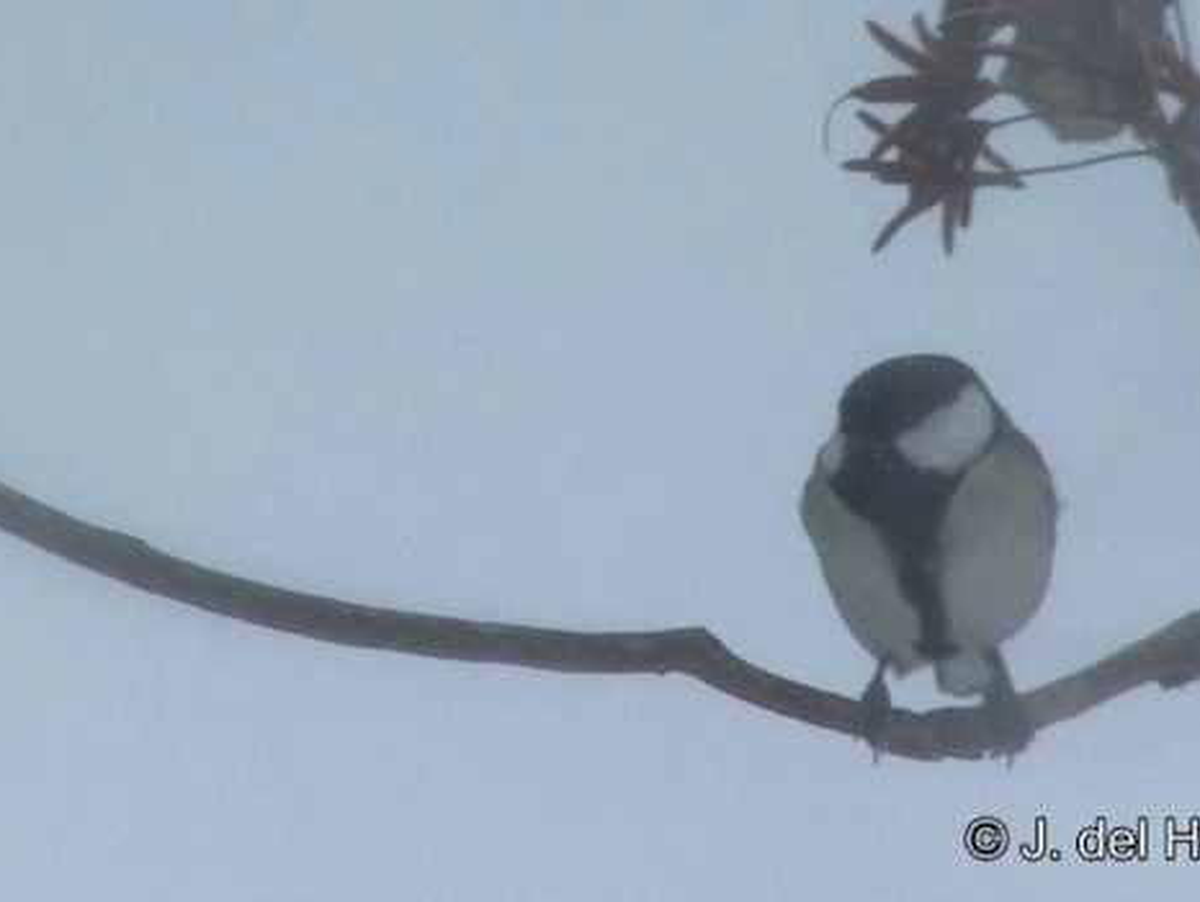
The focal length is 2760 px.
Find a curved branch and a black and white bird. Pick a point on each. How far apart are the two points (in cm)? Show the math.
Curved branch: pixel (670, 642), depth ≈ 68.4 cm
Black and white bird: pixel (930, 532), depth ≈ 74.4 cm
Gap across the image ≈ 7.4 cm
Depth gap = 74.4 − 68.4 = 6.0 cm
Total distance = √(gap across the image² + depth gap²) = √(7.4² + 6.0²) = 9.5 cm
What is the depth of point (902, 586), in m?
0.754
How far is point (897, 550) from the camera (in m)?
0.747
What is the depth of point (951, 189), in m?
0.668
